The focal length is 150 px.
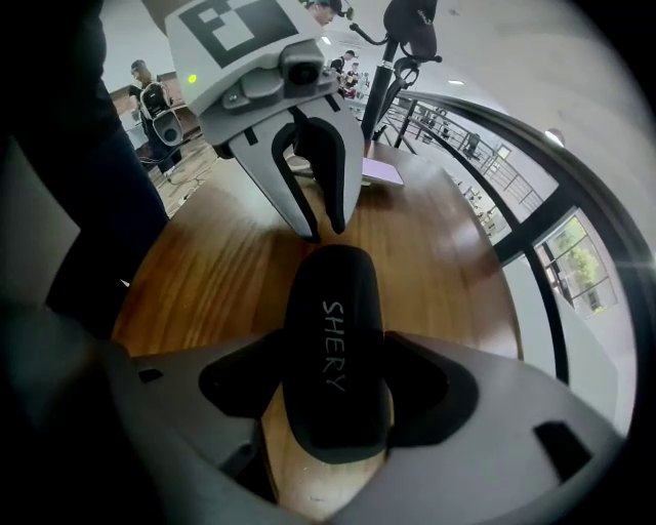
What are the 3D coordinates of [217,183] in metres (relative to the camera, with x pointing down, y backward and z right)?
(-0.147, -0.241, -0.213)

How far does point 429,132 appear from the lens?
707mm

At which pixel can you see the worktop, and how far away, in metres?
[432,268], 0.198 metres

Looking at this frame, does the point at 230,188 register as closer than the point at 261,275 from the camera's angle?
No

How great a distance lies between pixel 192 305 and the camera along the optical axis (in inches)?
5.19

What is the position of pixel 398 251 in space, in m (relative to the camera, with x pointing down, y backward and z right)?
(-0.011, -0.204, 0.097)

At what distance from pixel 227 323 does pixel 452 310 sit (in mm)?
267

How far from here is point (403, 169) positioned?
35.2 cm

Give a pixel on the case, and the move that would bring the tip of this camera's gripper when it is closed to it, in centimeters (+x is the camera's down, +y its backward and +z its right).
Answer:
(333,337), offset (-0.7, 2.1, 1.0)

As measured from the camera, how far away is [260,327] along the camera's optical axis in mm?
134

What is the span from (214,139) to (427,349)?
0.180m

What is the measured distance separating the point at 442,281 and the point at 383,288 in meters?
0.096

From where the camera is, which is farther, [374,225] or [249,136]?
[374,225]

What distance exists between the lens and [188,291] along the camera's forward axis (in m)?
0.138

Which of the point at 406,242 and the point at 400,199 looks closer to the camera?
the point at 406,242

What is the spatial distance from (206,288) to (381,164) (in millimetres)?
358

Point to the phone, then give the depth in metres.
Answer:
(374, 169), 0.252 metres

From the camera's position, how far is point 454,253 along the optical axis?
219 mm

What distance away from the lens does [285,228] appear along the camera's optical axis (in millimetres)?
200

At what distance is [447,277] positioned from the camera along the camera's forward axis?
0.193 m
